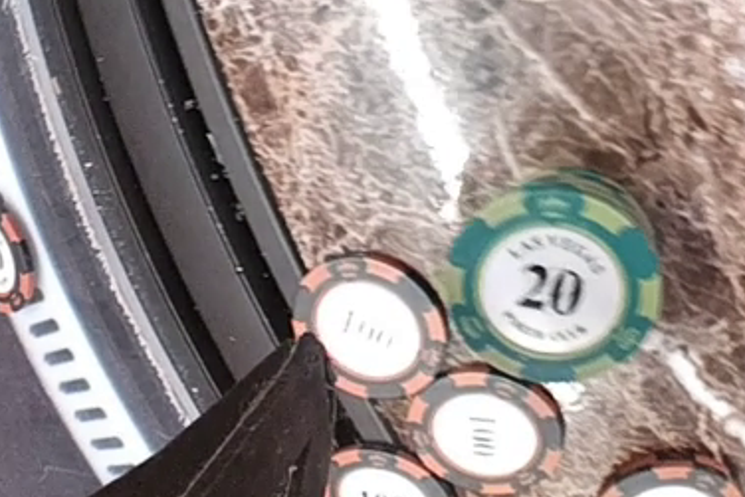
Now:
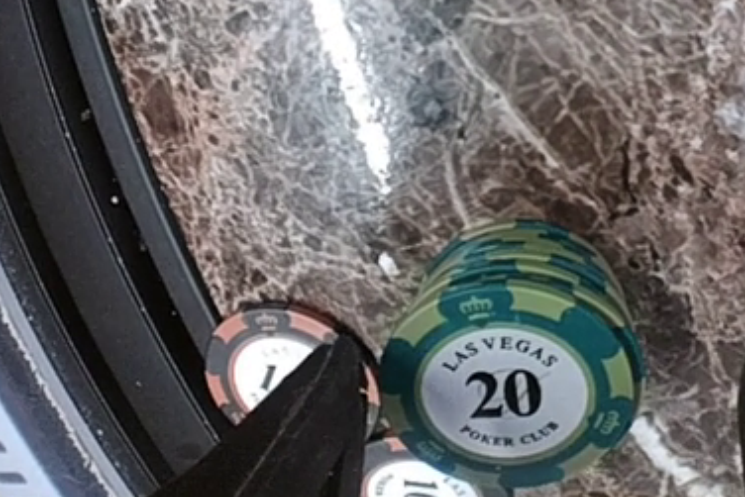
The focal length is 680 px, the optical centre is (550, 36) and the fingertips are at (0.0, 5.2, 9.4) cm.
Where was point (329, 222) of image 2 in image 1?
[400, 178]
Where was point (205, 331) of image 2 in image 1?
[292, 283]
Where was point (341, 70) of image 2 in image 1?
[407, 48]
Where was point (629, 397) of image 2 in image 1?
[652, 318]
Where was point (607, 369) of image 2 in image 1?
[640, 288]
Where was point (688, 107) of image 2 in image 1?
[698, 64]
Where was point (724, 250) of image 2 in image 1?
[739, 190]
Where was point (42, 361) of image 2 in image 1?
[145, 324]
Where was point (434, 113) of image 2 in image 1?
[486, 80]
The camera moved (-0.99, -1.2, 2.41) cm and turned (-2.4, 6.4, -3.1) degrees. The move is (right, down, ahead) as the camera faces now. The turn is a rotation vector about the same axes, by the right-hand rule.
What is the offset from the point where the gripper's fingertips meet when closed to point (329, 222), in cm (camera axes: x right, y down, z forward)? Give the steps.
In image 1: (400, 178)
Lens distortion: too large to triangulate
Estimated depth ≈ 12.2 cm
Right of the camera ≈ -4.2 cm
Down from the camera ≈ 3.6 cm
From the fingertips = (right, down, depth) - fingertips = (-4.2, 3.6, 12.2) - (0.0, 5.2, 9.4) = (-4.2, -1.6, 2.8) cm
Between the fingers? no
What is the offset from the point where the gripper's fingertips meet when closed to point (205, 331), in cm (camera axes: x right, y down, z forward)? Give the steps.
In image 1: (292, 283)
Lens distortion: too large to triangulate
Estimated depth ≈ 12.4 cm
Right of the camera ≈ -7.5 cm
Down from the camera ≈ 6.4 cm
From the fingertips = (right, down, depth) - fingertips = (-7.5, 6.4, 12.4) - (0.0, 5.2, 9.4) = (-7.5, 1.2, 3.0) cm
Between the fingers? no
